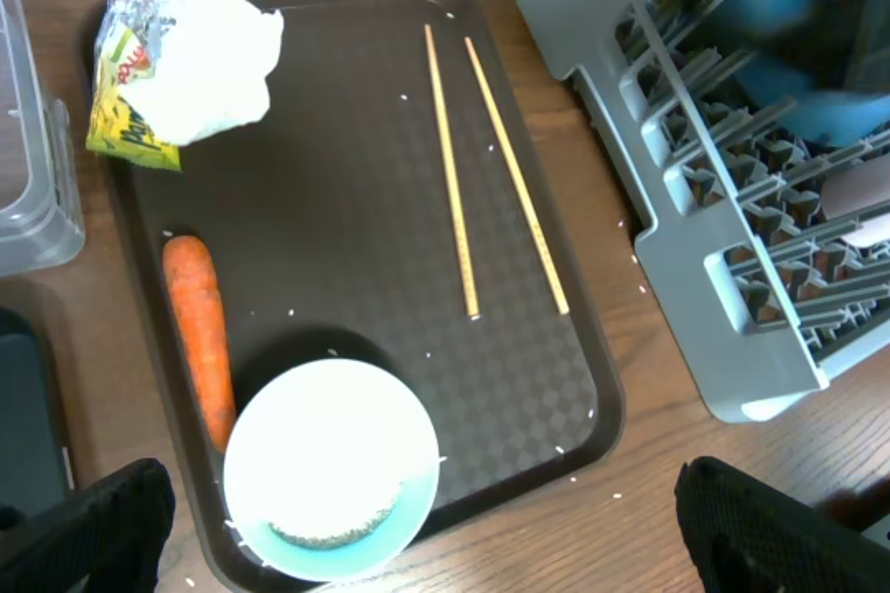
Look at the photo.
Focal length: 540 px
from the camera's view, the white bowl at (333, 422) is, relative to the carrot, on the right.
Vertical direction in the photo, the carrot to the white bowl at (333, 422): down.
